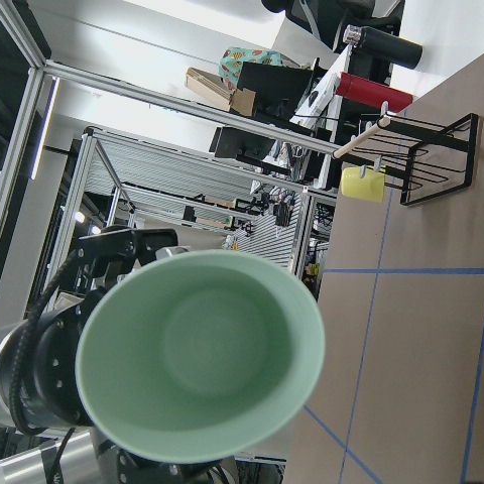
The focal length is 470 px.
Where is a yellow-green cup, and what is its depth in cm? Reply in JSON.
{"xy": [201, 352], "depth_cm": 21.7}
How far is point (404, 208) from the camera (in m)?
1.009
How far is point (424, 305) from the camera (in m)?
0.854
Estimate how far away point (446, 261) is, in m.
0.811
